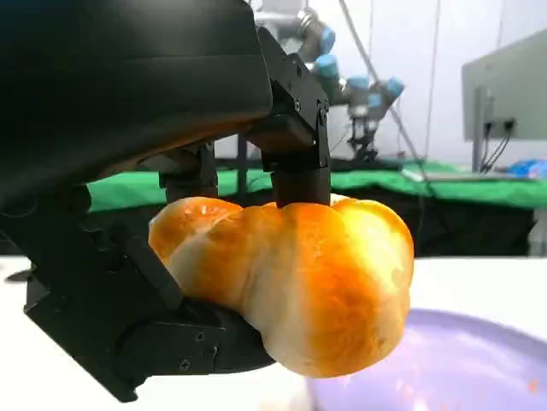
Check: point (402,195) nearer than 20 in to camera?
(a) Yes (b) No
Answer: (b)
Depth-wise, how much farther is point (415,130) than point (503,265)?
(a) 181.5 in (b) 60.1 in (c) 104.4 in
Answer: (b)
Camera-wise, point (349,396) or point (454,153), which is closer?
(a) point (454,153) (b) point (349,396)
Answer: (b)
